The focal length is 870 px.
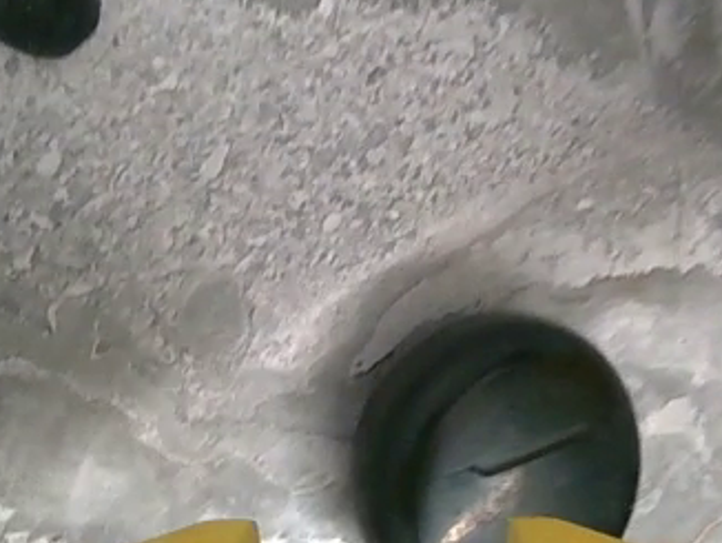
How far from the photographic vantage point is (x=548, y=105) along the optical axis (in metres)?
0.150

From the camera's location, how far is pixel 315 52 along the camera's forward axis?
0.132 metres

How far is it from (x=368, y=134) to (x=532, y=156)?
0.103 feet

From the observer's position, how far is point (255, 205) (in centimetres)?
13.0

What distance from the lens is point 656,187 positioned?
0.529ft

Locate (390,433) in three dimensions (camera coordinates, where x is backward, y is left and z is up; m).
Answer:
(-0.128, -0.004, -0.023)

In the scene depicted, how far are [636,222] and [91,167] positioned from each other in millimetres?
97

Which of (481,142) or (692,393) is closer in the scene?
(481,142)

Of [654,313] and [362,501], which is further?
[654,313]

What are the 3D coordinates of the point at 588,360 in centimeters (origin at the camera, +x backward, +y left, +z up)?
(-13.8, -3.6, -1.4)

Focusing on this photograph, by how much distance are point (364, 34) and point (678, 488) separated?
4.21 inches

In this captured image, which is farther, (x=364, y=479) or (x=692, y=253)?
(x=692, y=253)

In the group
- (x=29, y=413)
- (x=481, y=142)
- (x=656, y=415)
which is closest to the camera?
(x=29, y=413)

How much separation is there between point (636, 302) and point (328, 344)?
62 millimetres

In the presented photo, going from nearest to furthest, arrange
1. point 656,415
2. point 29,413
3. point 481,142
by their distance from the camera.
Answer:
point 29,413 < point 481,142 < point 656,415

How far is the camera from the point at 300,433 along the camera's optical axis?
0.137 meters

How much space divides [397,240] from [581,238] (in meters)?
0.037

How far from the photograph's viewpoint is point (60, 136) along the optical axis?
118 millimetres

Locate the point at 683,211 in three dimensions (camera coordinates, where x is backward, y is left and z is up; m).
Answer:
(-0.164, -0.061, 0.011)

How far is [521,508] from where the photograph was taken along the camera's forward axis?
5.20 inches

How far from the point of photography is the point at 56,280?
120 mm

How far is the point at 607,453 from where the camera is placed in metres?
0.138
